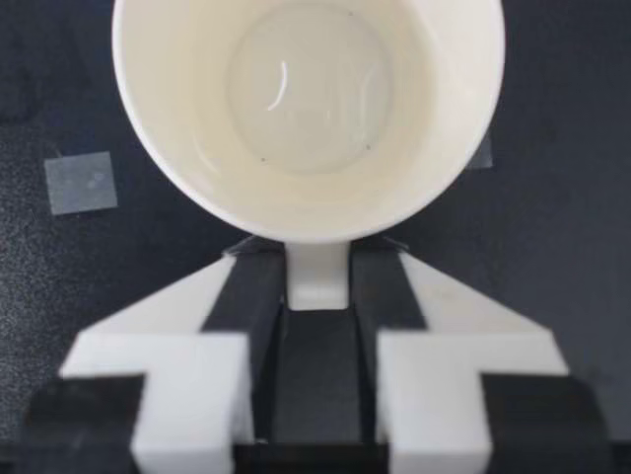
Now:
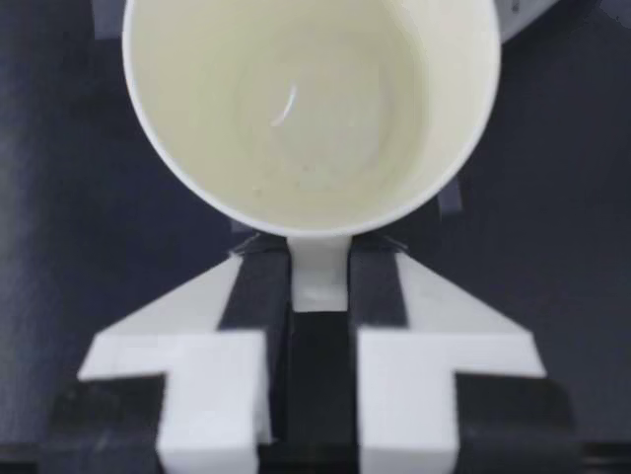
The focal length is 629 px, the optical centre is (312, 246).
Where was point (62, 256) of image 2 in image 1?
out of view
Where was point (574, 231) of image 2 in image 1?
out of view
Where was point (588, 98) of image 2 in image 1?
out of view
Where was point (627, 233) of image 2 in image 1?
out of view
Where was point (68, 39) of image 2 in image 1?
out of view
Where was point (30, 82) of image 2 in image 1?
out of view
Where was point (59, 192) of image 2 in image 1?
out of view
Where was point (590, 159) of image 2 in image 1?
out of view
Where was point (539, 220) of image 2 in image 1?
out of view
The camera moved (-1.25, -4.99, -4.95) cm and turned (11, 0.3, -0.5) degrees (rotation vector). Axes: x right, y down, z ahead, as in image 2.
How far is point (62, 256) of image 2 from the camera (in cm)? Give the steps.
Same point in image 1: out of view, so can't triangulate
Depth by eye ≈ 26.4 cm
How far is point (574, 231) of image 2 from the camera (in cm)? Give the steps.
Same point in image 1: out of view, so can't triangulate
Depth by eye ≈ 27.1 cm
